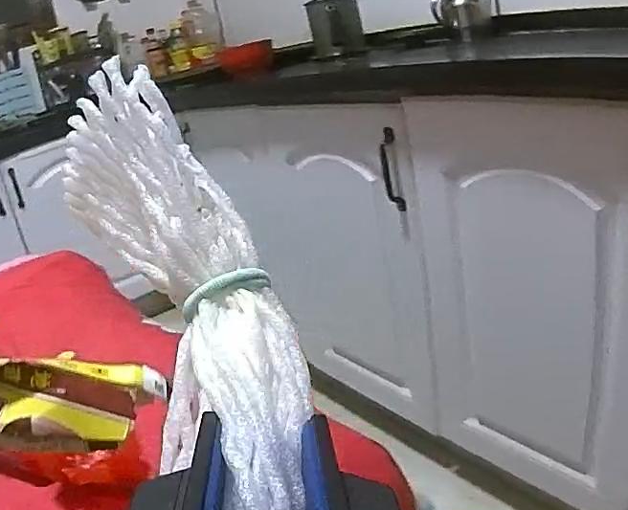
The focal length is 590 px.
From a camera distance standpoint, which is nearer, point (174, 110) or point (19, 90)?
point (174, 110)

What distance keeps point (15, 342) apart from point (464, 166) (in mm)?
576

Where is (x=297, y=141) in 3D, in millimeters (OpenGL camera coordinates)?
(-28, 203, -1037)

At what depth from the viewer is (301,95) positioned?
96.5cm

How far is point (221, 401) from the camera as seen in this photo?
0.122 meters

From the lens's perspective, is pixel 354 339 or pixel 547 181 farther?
pixel 354 339

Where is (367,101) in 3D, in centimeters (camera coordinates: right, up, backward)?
(8.0, 22.6, -84.6)

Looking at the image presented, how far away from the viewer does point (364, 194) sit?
3.079 feet

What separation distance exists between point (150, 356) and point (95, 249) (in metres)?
1.398

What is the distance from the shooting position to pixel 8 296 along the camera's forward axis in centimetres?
66.4

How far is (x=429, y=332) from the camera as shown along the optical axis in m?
0.925

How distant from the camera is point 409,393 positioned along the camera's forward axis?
104.4cm

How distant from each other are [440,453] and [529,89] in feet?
2.319

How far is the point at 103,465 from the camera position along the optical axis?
0.305 meters

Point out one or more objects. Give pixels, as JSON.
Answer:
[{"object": "pale green band", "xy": [230, 284]}]

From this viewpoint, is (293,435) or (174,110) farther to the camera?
(174,110)

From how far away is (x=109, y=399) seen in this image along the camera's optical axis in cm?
18.7

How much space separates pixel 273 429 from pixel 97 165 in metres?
0.095
